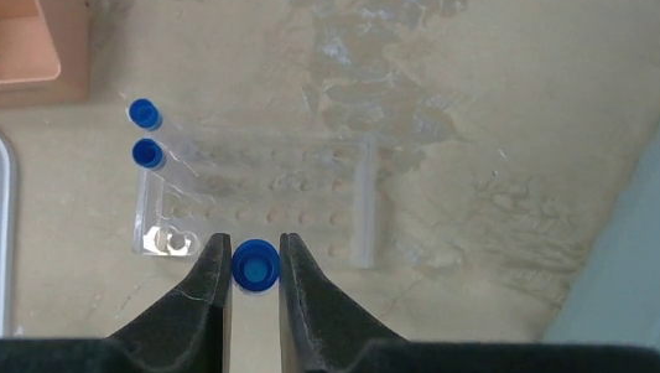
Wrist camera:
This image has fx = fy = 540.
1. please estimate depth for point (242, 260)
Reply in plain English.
It's 128 millimetres away.
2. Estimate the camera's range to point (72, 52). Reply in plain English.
That's 309 millimetres.
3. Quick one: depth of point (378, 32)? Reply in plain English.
Roughly 349 millimetres from the viewpoint.
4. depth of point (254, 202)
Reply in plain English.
Its depth is about 328 millimetres.
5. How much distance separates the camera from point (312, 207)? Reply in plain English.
Roughly 330 millimetres from the viewpoint.
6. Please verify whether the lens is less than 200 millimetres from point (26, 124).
no
